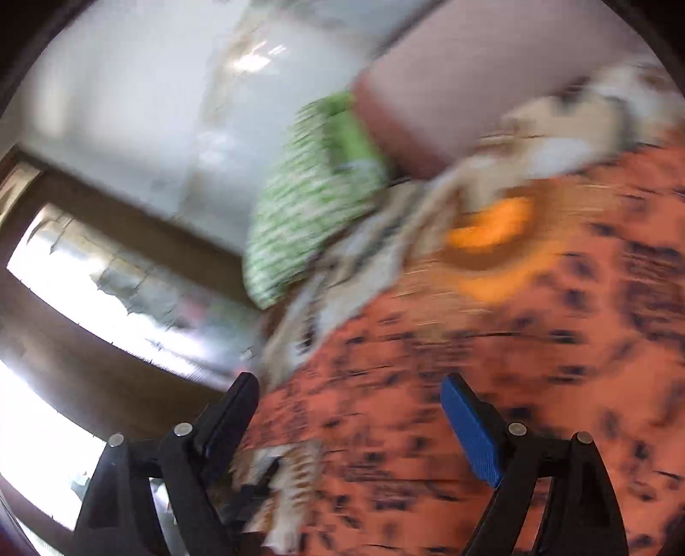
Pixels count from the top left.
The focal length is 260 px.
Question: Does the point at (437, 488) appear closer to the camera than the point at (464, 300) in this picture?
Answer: Yep

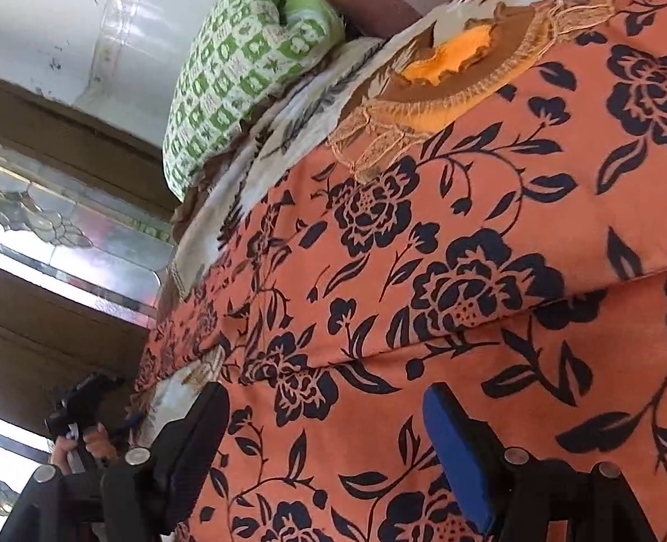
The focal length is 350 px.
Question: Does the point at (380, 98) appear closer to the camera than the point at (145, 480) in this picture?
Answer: Nope

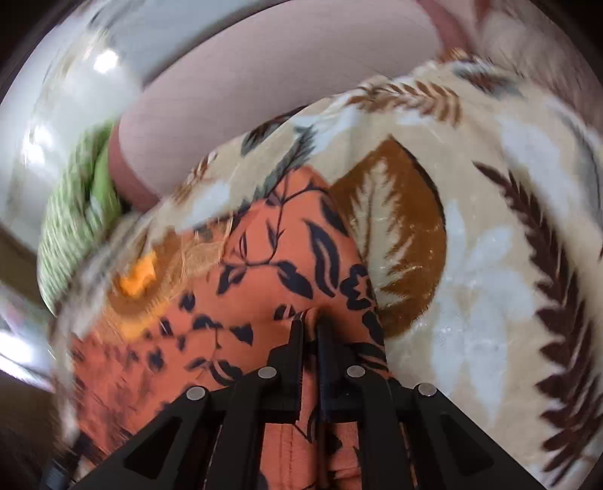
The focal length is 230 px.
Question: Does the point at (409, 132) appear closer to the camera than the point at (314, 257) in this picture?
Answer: Nope

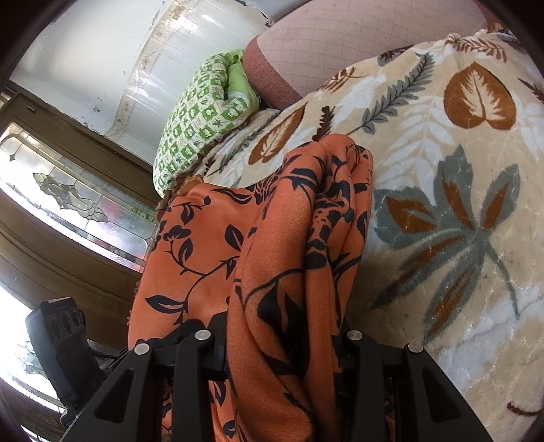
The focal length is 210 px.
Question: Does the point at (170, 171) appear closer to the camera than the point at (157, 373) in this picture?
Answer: Nope

